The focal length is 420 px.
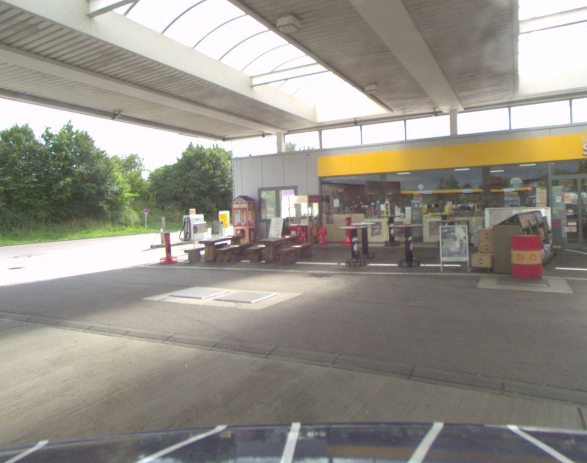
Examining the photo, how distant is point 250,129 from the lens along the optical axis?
16.5 meters

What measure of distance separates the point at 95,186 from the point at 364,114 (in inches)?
920

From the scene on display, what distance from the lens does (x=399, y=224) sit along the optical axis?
1598 cm

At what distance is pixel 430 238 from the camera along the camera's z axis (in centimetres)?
1546

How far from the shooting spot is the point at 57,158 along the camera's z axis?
99.2 ft

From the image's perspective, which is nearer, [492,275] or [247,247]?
[492,275]

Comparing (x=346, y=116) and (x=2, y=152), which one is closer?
(x=346, y=116)

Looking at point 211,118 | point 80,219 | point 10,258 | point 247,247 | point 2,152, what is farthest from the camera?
point 80,219

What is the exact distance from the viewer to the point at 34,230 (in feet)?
95.9

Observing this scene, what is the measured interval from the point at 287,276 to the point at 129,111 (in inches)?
297

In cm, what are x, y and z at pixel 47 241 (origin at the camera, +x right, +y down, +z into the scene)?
(-1562, 62, 2690)

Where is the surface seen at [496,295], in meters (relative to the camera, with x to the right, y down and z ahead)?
(3.83, 1.20, 7.98)

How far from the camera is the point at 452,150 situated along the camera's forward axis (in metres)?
14.7

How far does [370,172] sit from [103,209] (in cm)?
2658

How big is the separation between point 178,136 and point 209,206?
2517 centimetres

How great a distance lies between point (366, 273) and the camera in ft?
37.5

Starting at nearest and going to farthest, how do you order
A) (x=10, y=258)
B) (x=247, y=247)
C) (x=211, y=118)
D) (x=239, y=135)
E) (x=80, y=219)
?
(x=211, y=118) < (x=247, y=247) < (x=239, y=135) < (x=10, y=258) < (x=80, y=219)

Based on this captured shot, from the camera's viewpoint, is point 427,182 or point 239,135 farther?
point 427,182

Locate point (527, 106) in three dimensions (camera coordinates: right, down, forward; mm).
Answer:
(7852, -4197, 13936)

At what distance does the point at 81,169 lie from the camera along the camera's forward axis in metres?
30.8

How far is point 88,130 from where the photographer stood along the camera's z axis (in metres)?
34.4

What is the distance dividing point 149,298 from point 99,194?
1124 inches

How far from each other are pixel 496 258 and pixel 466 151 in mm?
6195
